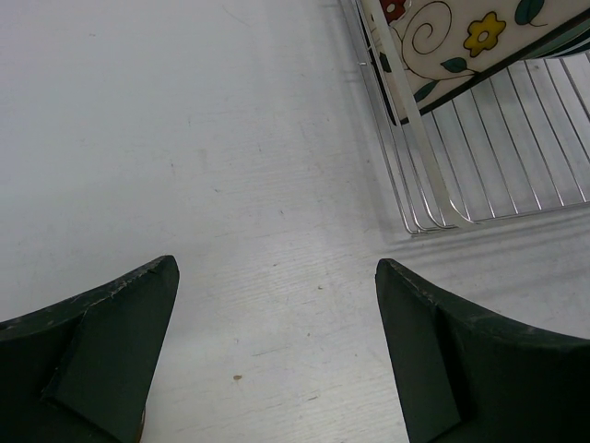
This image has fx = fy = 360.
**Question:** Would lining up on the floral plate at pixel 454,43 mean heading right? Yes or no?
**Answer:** Yes

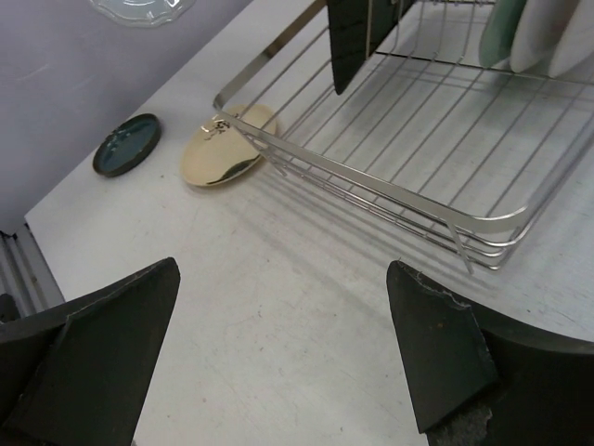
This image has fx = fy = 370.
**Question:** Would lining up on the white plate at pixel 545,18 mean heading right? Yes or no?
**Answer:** Yes

